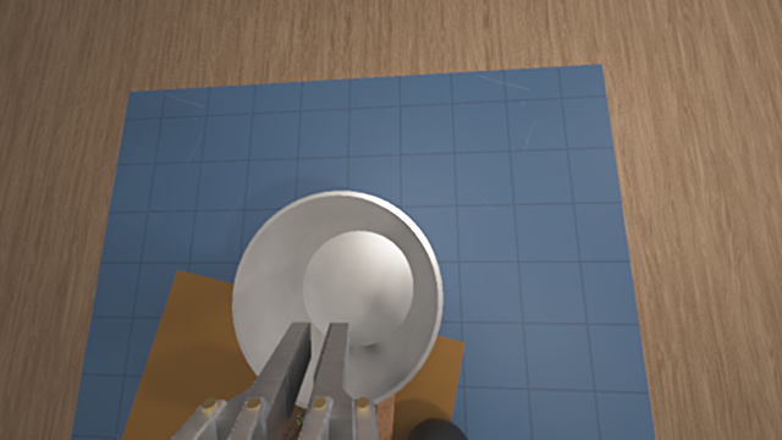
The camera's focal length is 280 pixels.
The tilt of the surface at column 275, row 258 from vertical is 12°.
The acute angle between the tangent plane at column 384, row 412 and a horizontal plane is 0°.
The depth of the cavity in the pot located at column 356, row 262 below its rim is 7.5 cm.
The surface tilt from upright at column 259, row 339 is 6°.
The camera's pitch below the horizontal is 79°.
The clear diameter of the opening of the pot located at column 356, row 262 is 14.0 cm.
